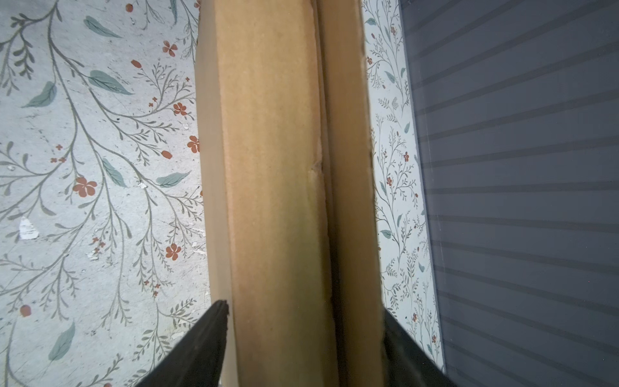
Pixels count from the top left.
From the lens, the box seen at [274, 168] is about 9.6 cm away.
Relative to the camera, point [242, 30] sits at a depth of 9.4 cm.
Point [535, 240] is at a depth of 36.7 cm.
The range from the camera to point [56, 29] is 17.9 cm.
